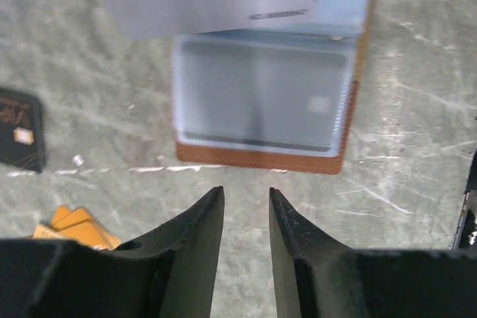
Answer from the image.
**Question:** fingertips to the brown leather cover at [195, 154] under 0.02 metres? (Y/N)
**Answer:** N.

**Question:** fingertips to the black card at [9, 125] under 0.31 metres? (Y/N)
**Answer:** Y.

